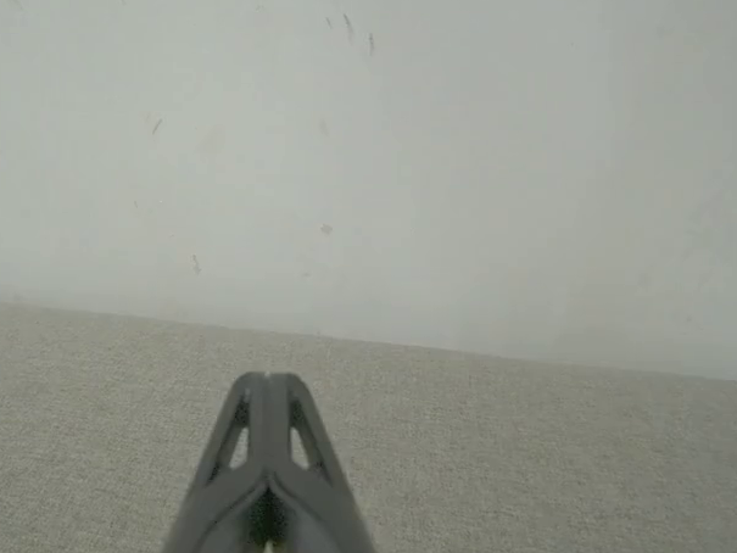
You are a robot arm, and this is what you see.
i need the depth for the point at 50,417
Answer:
Maybe 12.2 in.
i need the depth for the point at 459,140
Answer:
Maybe 19.8 in.
i need the depth for the point at 381,445
Answer:
Maybe 12.9 in.
i need the depth for the point at 274,48
Answer:
Maybe 18.7 in.
i need the depth for the point at 649,165
Answer:
Maybe 19.9 in.
